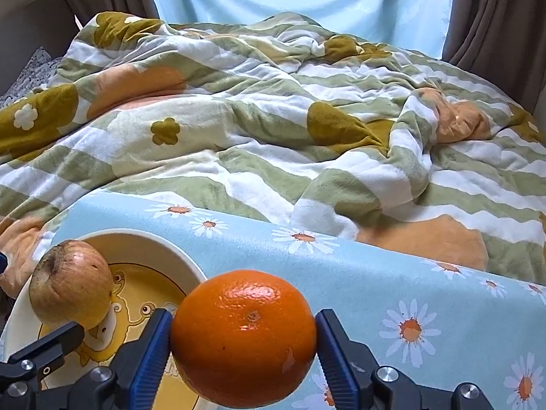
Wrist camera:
Input: Imagine someone sliding the bowl near (153, 271) over to the small orange near (244, 330). Right or left, in the image?
Output: right
Input: Moving the small orange near (244, 330) toward the daisy-print cloth near (449, 324): is that a move to the left or to the right in this view?
Output: right
Input: From this view, does the small orange near (244, 330) appear wider than 5 in?
Output: No
Input: Is the small orange near (244, 330) a place that the daisy-print cloth near (449, 324) reaches by moving closer to the camera or farther from the camera?
Output: closer
Input: which direction in depth does the bowl near (153, 271) travel to get to the small orange near (244, 330): farther from the camera or closer to it?
Output: closer
